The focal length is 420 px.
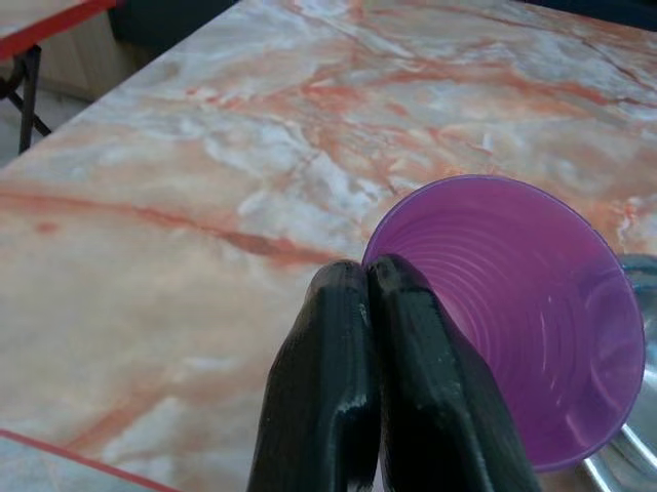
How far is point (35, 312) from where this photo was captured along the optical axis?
0.210 metres

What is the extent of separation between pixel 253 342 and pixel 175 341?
0.126ft

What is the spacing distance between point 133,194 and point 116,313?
0.310 feet

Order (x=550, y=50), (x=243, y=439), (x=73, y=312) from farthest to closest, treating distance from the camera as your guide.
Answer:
(x=550, y=50) > (x=73, y=312) > (x=243, y=439)

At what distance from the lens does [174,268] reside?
237 mm

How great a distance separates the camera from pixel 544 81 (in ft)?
1.568

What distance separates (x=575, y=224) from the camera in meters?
0.124

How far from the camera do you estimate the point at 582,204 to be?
0.324 m

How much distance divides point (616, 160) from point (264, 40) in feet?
1.245

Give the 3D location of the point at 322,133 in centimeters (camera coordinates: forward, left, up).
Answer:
(34.9, 0.7, 9.4)

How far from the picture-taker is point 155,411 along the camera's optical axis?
184 mm

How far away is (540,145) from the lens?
0.378m

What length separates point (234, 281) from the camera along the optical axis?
0.772 ft

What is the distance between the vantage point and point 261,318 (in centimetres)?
22.1

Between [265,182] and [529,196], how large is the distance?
0.665 ft

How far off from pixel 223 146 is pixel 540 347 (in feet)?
0.869

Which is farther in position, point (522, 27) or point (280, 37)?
point (522, 27)

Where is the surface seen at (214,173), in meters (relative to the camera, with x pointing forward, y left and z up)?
(0.298, 0.084, 0.052)

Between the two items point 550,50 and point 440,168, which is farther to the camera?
point 550,50

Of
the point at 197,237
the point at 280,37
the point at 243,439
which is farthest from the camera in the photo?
the point at 280,37

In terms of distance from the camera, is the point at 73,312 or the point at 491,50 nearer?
the point at 73,312

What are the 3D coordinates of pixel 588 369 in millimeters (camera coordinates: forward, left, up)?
(119, -74, -36)

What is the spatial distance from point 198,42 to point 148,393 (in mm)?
389
